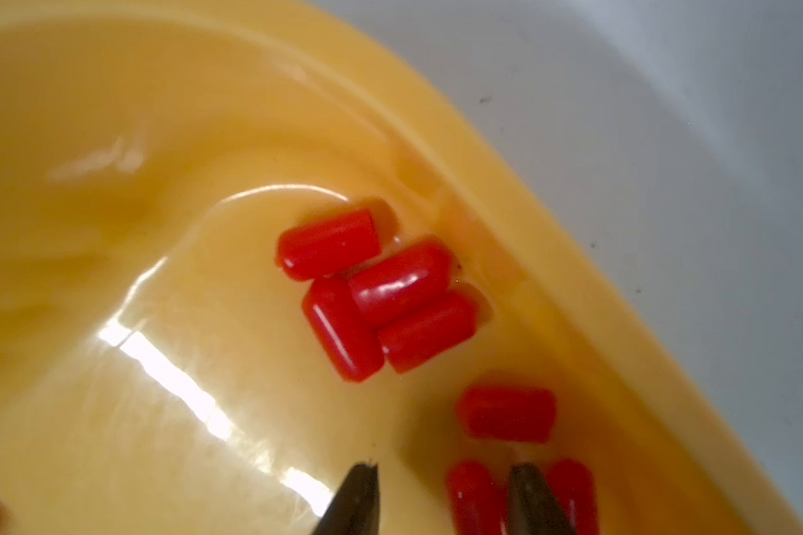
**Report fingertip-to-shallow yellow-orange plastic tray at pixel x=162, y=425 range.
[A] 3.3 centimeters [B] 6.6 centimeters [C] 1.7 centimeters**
[B]

